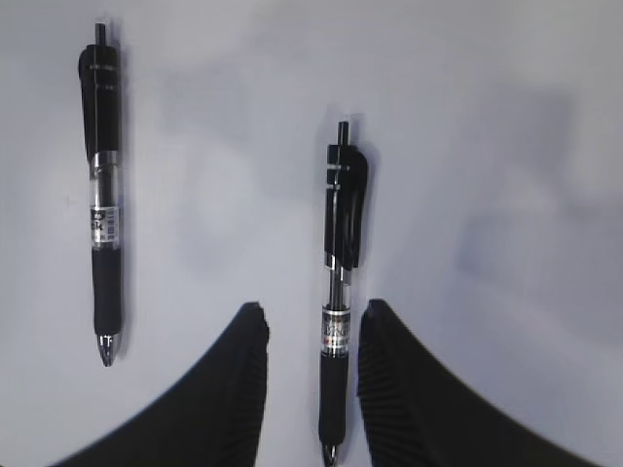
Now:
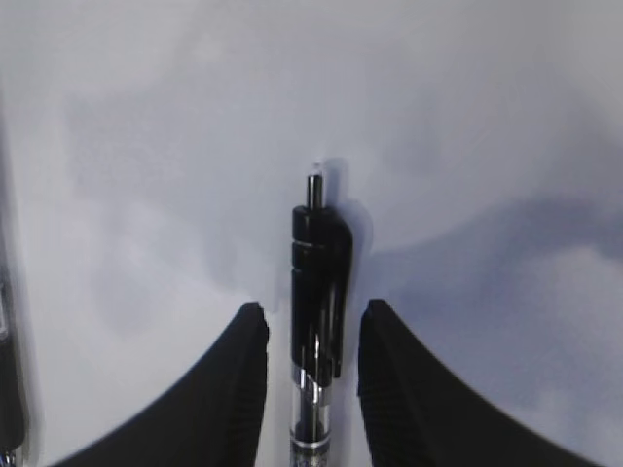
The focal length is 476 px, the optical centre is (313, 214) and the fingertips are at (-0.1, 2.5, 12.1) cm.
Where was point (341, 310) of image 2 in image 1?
[359, 216]
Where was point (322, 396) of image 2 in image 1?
[346, 277]
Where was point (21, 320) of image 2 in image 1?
[128, 236]
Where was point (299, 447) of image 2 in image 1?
[328, 315]
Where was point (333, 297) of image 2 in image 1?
[354, 204]
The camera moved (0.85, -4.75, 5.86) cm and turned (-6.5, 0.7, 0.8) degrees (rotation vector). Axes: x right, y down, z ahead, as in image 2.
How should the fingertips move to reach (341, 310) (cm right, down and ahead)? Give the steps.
Same point in image 1: (359, 216)
Lens distortion: small
Without the rotation = (359, 216) rotated by (6.5, -0.7, -0.8) degrees = (353, 161)
Shift in y = 161 - 310 = -149 px
Pixels from centre = 161 - 214 = -53 px
Depth = (focal length * move down - pixels from centre * move ahead) / shift = (476 * (-4.75) - (-53) * 5.86) / (-149) = (-2261 - (-310.58)) / (-149) = -1950.42 / (-149) = 13.1 cm
Right of the camera = (x - centre x) * depth / focal length = (341 - 313) * 13.1 / 476 = 0.8 cm
Down from the camera = (y - centre y) * depth / focal length = (310 - 214) * 13.1 / 476 = 2.6 cm
Offset = (right, down, depth) - fingertips = (0.8, 2.6, 13.1) - (-0.1, 2.5, 12.1) = (0.9, 0.1, 1.0) cm
Is that point where the fingertips would close? maybe
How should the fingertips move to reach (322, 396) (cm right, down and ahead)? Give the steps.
Same point in image 1: (346, 277)
Lens distortion: small
Without the rotation = (346, 277) rotated by (6.5, -0.7, -0.8) degrees = (340, 222)
Shift in y = 222 - 396 = -174 px
Pixels from centre = 222 - 214 = 8 px
Depth = (focal length * move down - pixels from centre * move ahead) / shift = (476 * (-4.75) - 8 * 5.86) / (-174) = (-2261 - 46.88) / (-174) = -2307.88 / (-174) = 13.3 cm
Right of the camera = (x - centre x) * depth / focal length = (322 - 313) * 13.3 / 476 = 0.3 cm
Down from the camera = (y - centre y) * depth / focal length = (396 - 214) * 13.3 / 476 = 5.1 cm
Offset = (right, down, depth) - fingertips = (0.3, 5.1, 13.3) - (-0.1, 2.5, 12.1) = (0.4, 2.6, 1.2) cm
Is that point where the fingertips would close? no
